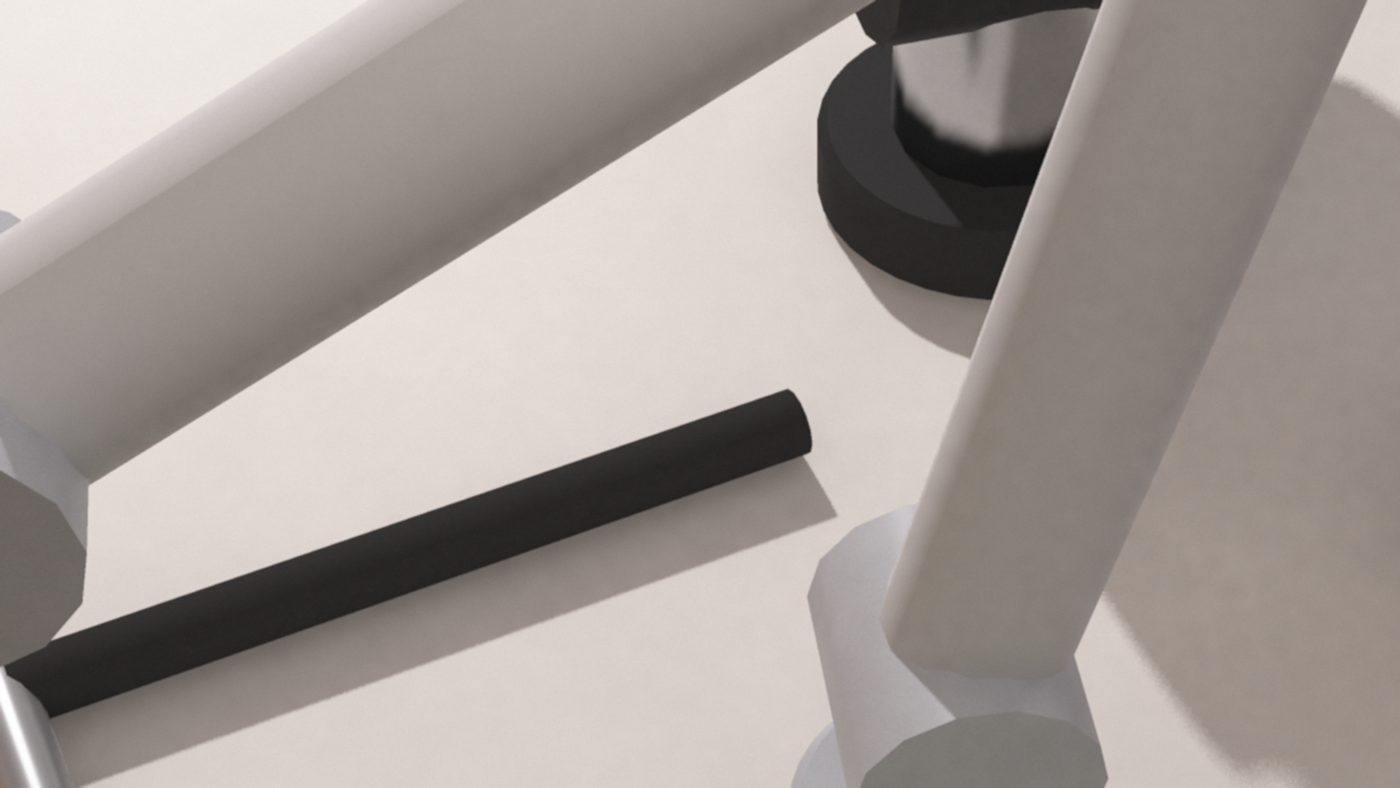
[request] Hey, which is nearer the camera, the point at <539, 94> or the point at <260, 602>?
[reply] the point at <539, 94>
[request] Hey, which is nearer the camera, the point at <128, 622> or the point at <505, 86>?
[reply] the point at <505, 86>
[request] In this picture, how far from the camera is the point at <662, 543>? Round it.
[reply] approx. 100 cm
